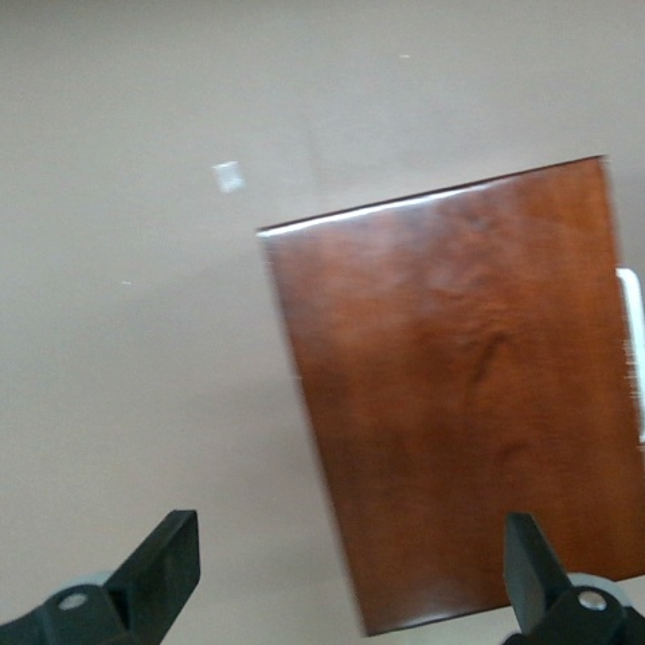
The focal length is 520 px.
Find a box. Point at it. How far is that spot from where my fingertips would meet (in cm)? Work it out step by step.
Where the fingertips would meet: pixel (353, 525), depth ≈ 16.4 cm
Box: pixel (469, 390), depth ≈ 39.9 cm
Ahead = object depth - fingertip depth = 39.9 - 16.4 = 23.5 cm
Right of the fingertips ≈ 7.4 cm
Down from the fingertips ≈ -1.5 cm
Distance = √(ahead² + right² + down²) = √(23.5² + 7.4² + (-1.5)²) = 24.7 cm
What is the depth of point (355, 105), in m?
0.562
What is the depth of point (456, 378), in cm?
39.7
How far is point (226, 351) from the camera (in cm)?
59.9
